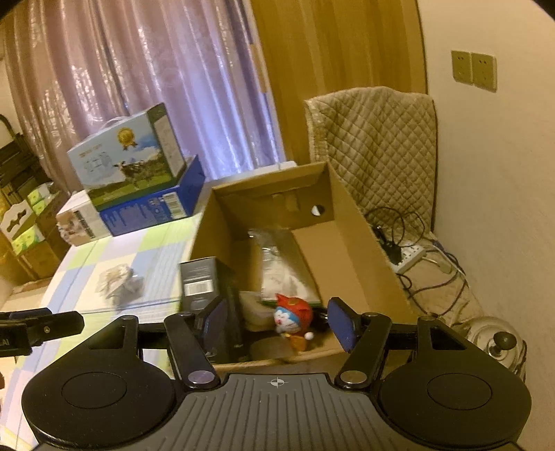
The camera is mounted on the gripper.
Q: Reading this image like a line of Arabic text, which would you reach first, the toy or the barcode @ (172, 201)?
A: The toy
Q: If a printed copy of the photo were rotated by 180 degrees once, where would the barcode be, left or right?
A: Right
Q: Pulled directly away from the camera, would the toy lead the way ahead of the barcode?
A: No
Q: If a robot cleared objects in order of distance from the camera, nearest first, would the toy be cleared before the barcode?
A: Yes
